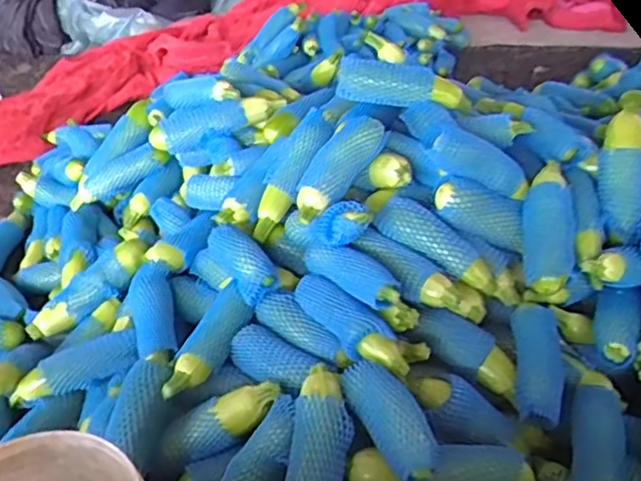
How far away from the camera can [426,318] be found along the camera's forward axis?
0.954 metres

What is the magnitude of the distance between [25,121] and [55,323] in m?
1.000

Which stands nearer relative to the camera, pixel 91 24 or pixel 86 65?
pixel 86 65

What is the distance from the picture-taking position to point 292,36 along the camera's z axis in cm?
204.5

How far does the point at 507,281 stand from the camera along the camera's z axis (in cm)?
101.2

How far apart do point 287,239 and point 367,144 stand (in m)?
0.201

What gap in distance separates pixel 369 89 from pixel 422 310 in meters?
0.419

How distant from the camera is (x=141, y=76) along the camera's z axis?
2.268 meters

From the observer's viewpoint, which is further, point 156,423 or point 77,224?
point 77,224

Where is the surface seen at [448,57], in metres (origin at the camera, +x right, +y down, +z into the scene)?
(0.430, -0.616, 2.248)

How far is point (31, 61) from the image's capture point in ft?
8.765

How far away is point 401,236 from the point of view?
100.7cm

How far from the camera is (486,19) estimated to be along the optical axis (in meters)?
2.697

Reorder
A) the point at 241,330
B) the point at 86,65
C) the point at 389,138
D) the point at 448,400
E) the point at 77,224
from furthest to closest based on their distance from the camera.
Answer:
the point at 86,65 → the point at 77,224 → the point at 389,138 → the point at 241,330 → the point at 448,400

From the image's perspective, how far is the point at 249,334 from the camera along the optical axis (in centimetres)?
98.3

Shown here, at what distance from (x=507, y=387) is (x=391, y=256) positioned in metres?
0.249

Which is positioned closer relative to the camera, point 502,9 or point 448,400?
point 448,400

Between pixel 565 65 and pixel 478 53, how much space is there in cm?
38.2

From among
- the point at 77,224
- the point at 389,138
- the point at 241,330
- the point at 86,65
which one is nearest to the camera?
the point at 241,330

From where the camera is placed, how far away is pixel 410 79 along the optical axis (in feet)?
3.743

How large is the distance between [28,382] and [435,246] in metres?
0.678

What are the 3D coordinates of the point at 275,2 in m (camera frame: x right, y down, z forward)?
(-0.171, -0.913, 2.559)

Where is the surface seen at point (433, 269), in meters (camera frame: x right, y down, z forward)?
(0.164, 0.042, 0.965)
